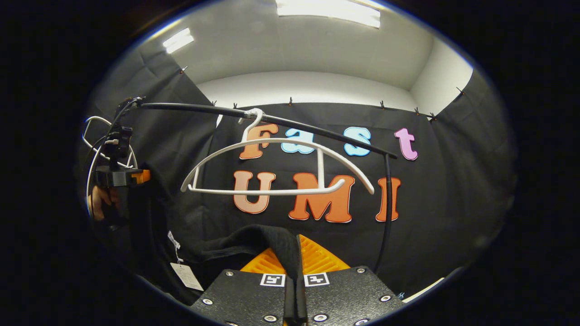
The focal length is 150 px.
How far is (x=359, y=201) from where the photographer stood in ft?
2.36

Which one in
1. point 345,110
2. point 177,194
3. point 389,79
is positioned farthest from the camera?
point 389,79

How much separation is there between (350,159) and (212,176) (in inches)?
41.21

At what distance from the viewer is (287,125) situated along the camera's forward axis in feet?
1.05

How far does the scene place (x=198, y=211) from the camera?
889 mm

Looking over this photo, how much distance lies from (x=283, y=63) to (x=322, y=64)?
63.2cm

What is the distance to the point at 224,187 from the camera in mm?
997

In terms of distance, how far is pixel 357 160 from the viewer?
33.56 inches

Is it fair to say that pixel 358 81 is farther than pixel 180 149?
Yes

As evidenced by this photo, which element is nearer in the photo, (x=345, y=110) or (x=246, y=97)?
(x=345, y=110)

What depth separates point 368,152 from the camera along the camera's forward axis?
2.822 feet

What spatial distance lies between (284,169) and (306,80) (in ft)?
5.93

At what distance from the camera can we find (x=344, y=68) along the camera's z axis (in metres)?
1.75

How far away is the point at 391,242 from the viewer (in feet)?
1.90

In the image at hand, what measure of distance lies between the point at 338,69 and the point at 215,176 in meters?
2.50

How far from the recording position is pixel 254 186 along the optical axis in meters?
0.94

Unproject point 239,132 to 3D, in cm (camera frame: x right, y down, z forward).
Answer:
(-44.8, -33.4, 119.1)

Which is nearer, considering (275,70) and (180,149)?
(180,149)

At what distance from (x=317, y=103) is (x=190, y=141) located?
113.9 centimetres

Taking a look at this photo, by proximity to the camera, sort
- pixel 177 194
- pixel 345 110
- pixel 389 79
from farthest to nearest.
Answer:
pixel 389 79 → pixel 345 110 → pixel 177 194

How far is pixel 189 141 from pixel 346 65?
2.48 meters

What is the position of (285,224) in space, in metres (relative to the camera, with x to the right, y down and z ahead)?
(-0.030, 0.371, 0.755)

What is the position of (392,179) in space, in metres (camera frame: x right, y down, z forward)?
(0.637, 0.093, 0.744)
